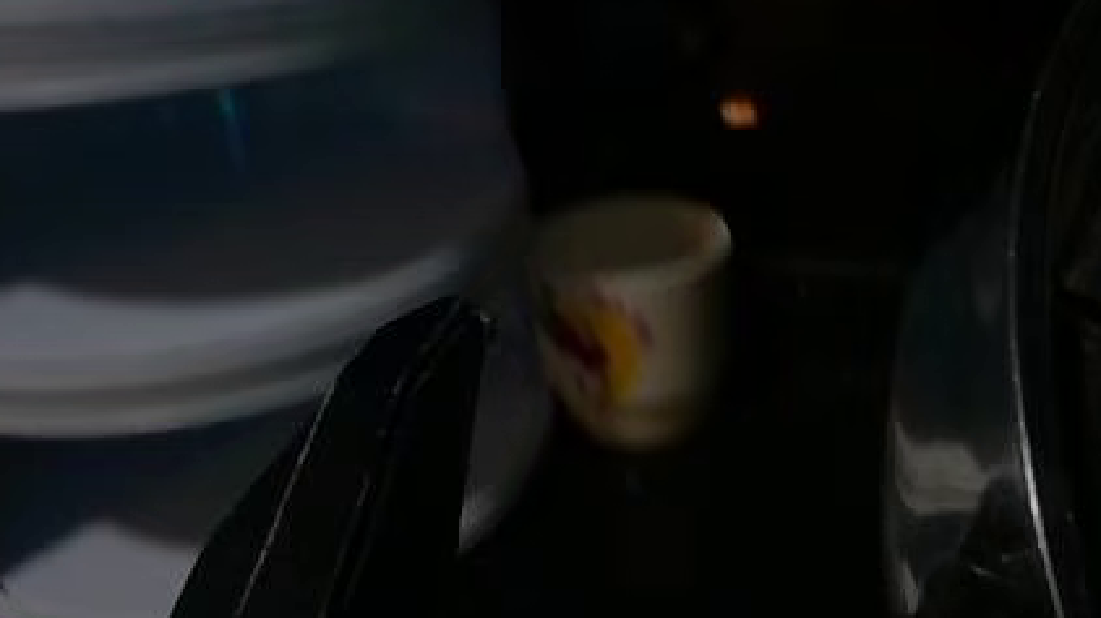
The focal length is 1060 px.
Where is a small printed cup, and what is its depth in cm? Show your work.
Location: (630, 314)
Edge pixels: (533, 310), (719, 331)
Apparent size = sqrt((719 - 533)^2 + (331 - 310)^2) = 187 px
Actual size ≈ 7.6 cm
Distance from the camera = focal length * actual size / apparent size = 1060 * 7.6 / 187 = 43.1 cm
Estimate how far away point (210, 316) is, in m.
0.319
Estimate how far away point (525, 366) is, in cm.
42.2
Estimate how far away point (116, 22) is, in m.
0.268
